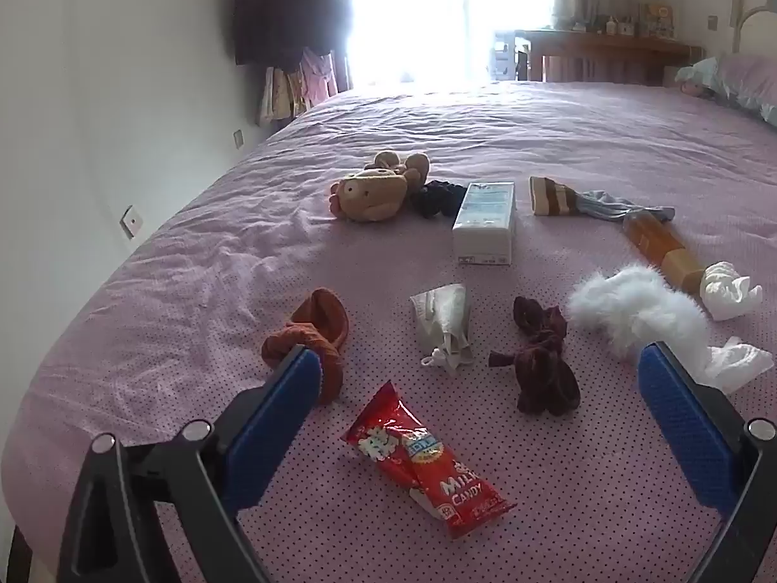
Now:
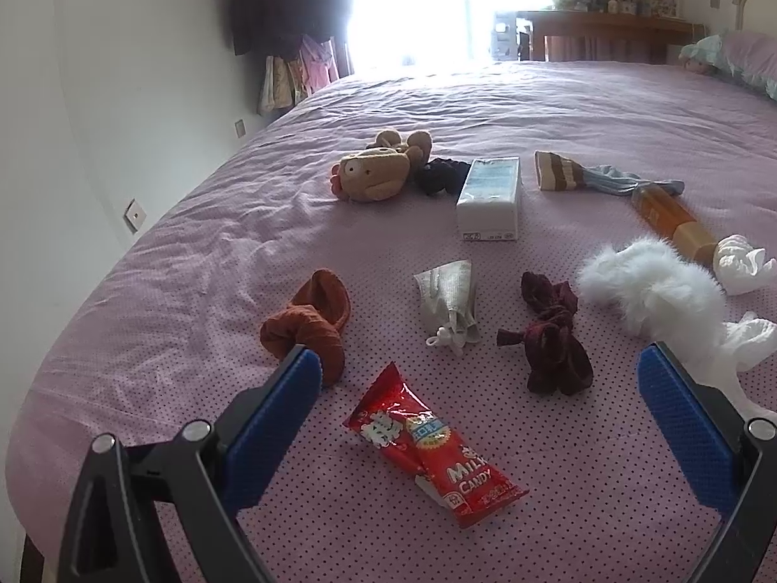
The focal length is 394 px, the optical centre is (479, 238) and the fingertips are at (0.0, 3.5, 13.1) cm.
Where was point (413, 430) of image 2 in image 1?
[408, 445]
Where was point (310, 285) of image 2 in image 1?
[310, 303]
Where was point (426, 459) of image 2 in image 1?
[420, 473]
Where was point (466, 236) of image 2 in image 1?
[461, 260]
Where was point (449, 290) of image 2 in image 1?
[444, 313]
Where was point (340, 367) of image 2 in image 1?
[338, 383]
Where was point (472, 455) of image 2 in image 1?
[464, 470]
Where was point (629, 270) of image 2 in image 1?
[617, 296]
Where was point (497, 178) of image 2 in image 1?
[492, 204]
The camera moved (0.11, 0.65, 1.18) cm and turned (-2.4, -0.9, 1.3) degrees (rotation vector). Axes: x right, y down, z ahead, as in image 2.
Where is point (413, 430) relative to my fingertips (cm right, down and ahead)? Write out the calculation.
Match in image 1: (408, 445)
Lens distortion: too large to triangulate
Depth ≈ 17.7 cm
Right of the camera ≈ -3.3 cm
Down from the camera ≈ 9.5 cm
Offset = (right, down, depth) - fingertips = (-3.3, 9.5, 17.7) - (0.0, 3.5, 13.1) = (-3.3, 6.0, 4.6) cm
Would the fingertips close on that exact spot? no
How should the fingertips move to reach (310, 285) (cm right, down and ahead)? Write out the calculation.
Match in image 1: (310, 303)
Lens distortion: too large to triangulate
Depth ≈ 28.1 cm
Right of the camera ≈ -13.0 cm
Down from the camera ≈ 3.6 cm
Offset = (right, down, depth) - fingertips = (-13.0, 3.6, 28.1) - (0.0, 3.5, 13.1) = (-13.0, 0.1, 15.0) cm
Would the fingertips close on that exact spot? no
